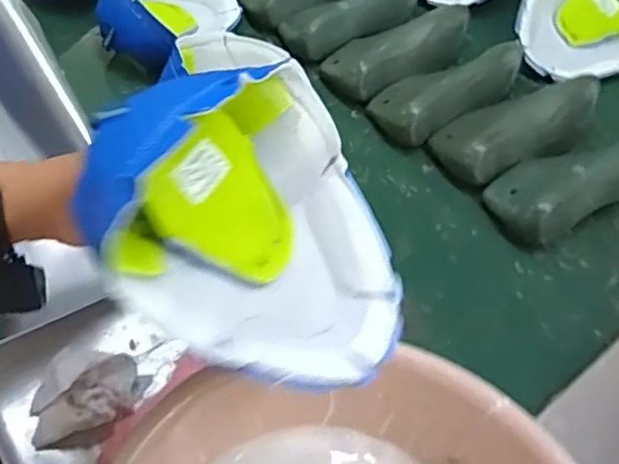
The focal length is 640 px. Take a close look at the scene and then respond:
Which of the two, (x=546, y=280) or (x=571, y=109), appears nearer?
(x=546, y=280)

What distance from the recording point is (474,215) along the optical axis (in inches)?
29.80

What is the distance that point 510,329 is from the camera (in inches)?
26.34

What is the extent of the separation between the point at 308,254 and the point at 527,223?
1.239 feet

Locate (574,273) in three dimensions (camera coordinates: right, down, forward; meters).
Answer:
(0.263, 0.037, 0.722)

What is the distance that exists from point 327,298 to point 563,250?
1.361 feet

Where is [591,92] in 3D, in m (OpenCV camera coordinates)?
(0.321, -0.167, 0.799)

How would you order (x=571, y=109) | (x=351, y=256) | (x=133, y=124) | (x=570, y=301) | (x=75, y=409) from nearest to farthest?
1. (x=133, y=124)
2. (x=351, y=256)
3. (x=75, y=409)
4. (x=570, y=301)
5. (x=571, y=109)

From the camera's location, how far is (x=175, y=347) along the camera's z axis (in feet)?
1.89

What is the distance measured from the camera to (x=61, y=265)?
569 millimetres

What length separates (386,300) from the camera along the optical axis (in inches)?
16.30

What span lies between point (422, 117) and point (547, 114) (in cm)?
13.3

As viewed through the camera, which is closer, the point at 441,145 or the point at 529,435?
the point at 529,435

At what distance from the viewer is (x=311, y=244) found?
41.2cm

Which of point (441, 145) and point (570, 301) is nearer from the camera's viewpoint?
point (570, 301)

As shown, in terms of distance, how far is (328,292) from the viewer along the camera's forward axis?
1.340 ft

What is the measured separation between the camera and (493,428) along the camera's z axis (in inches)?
17.98

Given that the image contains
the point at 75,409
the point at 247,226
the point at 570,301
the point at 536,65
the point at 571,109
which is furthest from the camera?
the point at 536,65

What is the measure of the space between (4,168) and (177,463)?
9.09 inches

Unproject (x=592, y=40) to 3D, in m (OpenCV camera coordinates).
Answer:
(0.379, -0.266, 0.931)

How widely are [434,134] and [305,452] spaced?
44.0cm

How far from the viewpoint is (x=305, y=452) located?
0.51m

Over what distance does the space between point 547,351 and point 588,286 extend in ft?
0.32
